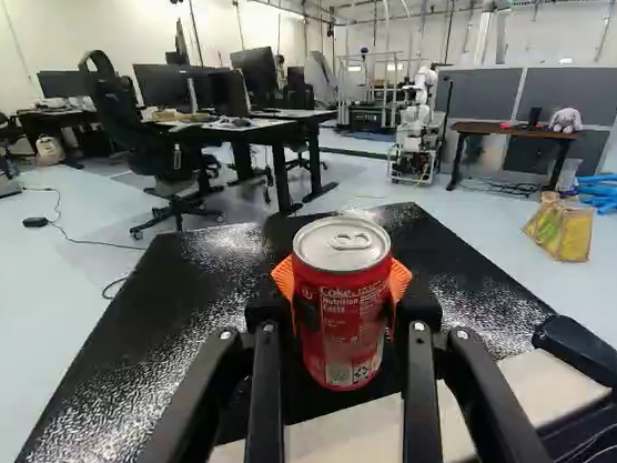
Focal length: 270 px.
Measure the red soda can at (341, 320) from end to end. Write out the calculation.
Actual size ≈ 11.5 cm
Endpoints: (341, 217), (341, 390)
Size in the image = 390 − 217 = 173 px
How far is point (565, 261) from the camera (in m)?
1.692
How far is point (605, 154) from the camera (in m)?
2.595
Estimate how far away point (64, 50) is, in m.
3.900
